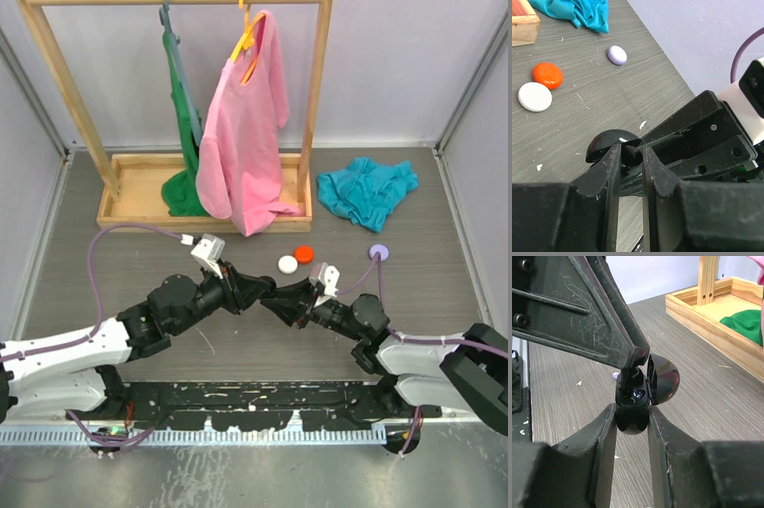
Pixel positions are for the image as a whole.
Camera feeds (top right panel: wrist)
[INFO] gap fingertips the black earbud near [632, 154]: 7 mm
